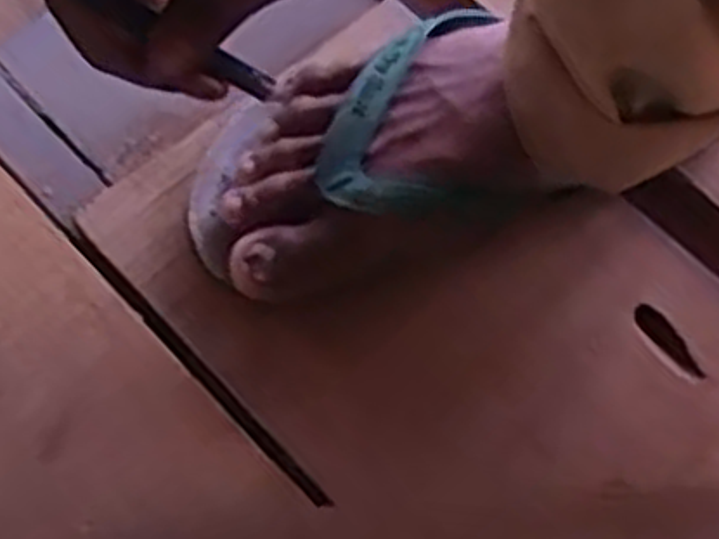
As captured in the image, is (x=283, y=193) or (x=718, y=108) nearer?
(x=718, y=108)

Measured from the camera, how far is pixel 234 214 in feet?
1.700

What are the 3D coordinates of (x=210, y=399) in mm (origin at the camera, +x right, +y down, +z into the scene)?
(-61, 53, 511)

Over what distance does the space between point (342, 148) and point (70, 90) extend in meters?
0.154

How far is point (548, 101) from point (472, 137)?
0.048 meters

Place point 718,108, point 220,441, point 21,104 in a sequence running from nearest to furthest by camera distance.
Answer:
point 718,108 → point 220,441 → point 21,104

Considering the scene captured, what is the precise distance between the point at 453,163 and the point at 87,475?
0.191 meters

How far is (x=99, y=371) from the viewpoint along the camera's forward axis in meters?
0.515

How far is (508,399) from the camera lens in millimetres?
526

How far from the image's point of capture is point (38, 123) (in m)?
0.576

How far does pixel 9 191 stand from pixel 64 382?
0.096 m

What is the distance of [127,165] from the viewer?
0.575 metres

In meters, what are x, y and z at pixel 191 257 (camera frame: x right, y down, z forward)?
(-0.072, -0.005, 0.533)

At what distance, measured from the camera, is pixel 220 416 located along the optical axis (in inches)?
19.97

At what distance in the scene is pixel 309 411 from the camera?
513 millimetres

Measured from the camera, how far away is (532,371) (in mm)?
531

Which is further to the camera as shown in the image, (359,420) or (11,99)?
(11,99)

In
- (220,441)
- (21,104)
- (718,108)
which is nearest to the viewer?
(718,108)

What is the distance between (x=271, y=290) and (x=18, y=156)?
14.5 centimetres

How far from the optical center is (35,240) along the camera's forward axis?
537mm

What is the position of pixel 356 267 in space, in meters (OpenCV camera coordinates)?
(-0.002, -0.001, 0.520)

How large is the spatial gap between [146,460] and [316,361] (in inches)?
3.19

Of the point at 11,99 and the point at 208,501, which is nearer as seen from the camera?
the point at 208,501
